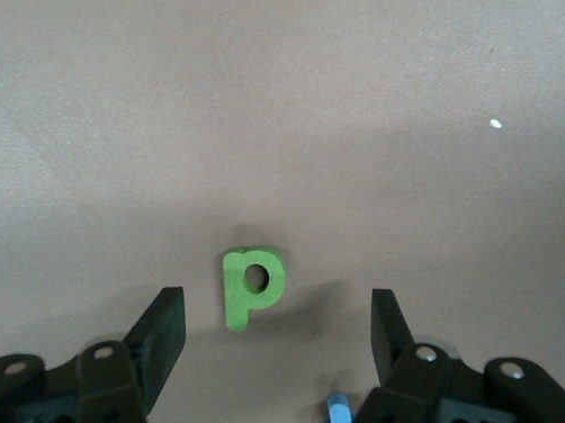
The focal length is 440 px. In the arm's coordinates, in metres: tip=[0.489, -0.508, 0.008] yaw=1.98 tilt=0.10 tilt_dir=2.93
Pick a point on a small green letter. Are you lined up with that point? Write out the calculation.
Small green letter: at (244, 298)
Going straight down, the gripper lands at: (276, 306)
Offset right in the image ≈ -0.013 m
Offset up in the image ≈ 0.006 m
Image right, in the arm's axes = (cos(yaw), sin(yaw)) = (cos(1.98), sin(1.98)) = (-0.398, 0.917)
Image up, in the arm's axes = (-sin(yaw), cos(yaw)) = (-0.917, -0.398)
Move = offset right · image right + offset up · image up = -0.013 · (-0.398, 0.917) + 0.006 · (-0.917, -0.398) = (0.000, -0.014) m
Goal = tip + move = (0.489, -0.508) + (0.000, -0.014) = (0.489, -0.522) m
Length of the move = √(0.000² + (-0.014)²) = 0.014 m
Lined up (within 0.02 m)? 0.014 < 0.02, so yes
